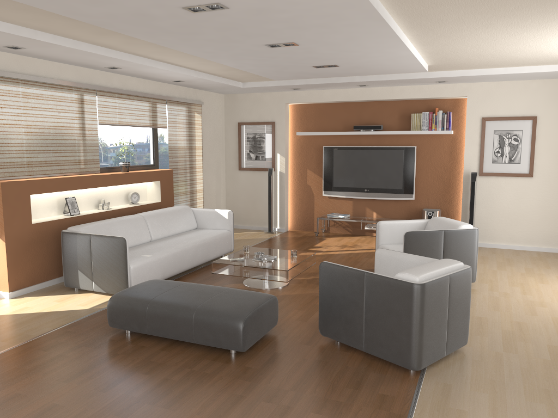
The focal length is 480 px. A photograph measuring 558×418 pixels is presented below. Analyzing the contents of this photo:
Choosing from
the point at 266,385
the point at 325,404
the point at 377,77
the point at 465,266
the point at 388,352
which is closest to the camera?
the point at 325,404

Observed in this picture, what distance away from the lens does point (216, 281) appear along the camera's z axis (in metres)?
5.61

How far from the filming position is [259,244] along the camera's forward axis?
774 centimetres

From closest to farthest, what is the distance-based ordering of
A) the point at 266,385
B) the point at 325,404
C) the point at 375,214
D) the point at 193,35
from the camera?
the point at 325,404
the point at 266,385
the point at 193,35
the point at 375,214

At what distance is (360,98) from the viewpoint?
799 centimetres

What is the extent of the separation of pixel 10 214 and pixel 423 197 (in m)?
6.01

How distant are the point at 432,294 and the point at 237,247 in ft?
14.9

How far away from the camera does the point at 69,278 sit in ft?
17.0

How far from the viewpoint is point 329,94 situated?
820cm

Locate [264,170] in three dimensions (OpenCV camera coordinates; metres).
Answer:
(-0.27, -0.70, 8.82)

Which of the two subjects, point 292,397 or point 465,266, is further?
point 465,266

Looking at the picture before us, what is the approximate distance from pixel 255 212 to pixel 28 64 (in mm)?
4741

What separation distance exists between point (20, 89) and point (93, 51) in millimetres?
901

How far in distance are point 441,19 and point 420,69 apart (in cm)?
216

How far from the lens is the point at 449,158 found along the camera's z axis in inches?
307

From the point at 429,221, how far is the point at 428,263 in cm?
248

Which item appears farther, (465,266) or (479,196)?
(479,196)

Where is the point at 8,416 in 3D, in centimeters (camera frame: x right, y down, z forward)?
(-157, 121, 282)

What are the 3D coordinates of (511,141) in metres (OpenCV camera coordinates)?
(3.46, -1.01, 7.18)

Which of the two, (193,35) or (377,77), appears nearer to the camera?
(193,35)

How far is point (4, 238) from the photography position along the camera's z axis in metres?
4.91

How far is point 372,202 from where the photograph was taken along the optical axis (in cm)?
837

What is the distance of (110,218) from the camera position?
247 inches
